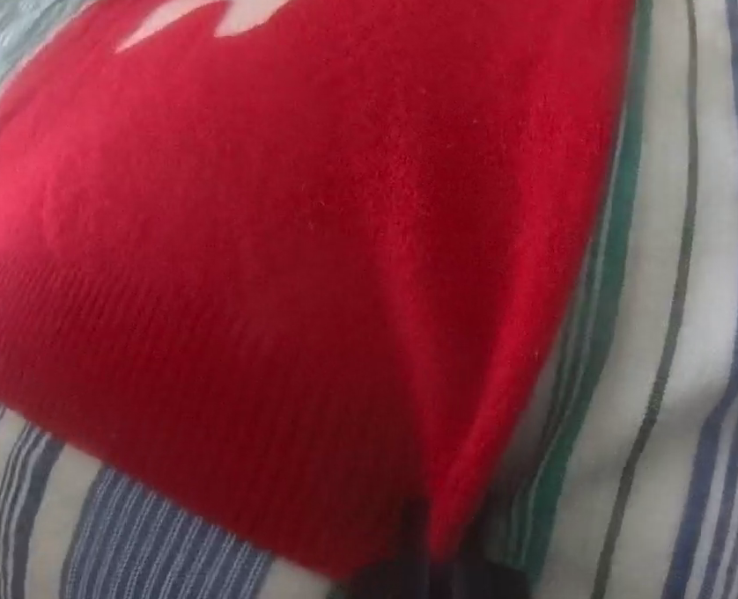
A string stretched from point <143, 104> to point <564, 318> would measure 0.174 m.
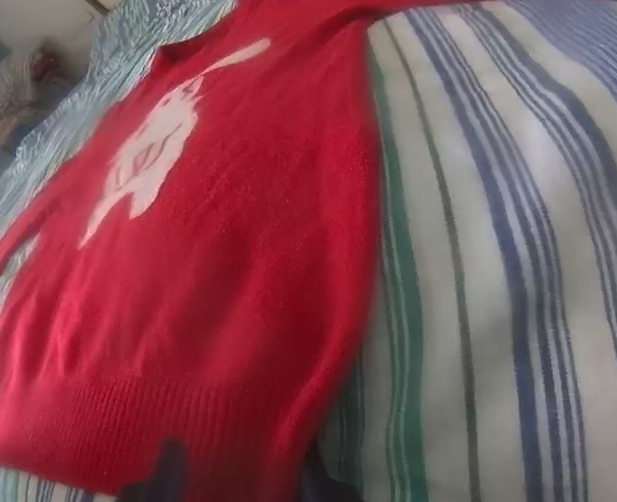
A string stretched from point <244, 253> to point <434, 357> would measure 0.079 m.
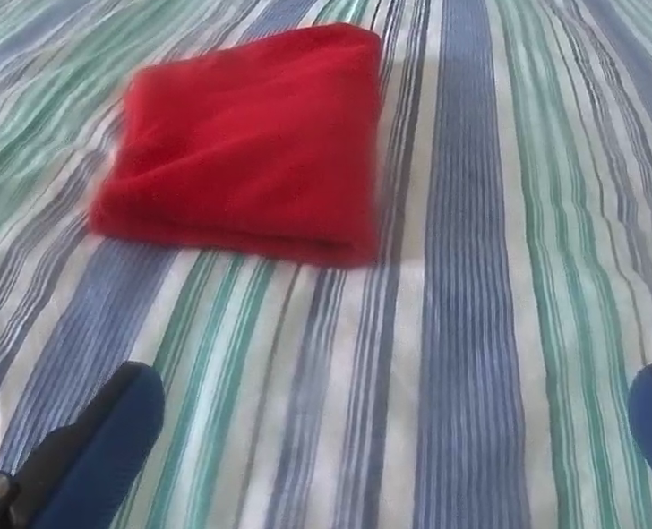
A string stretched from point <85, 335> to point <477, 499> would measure 0.217 m.
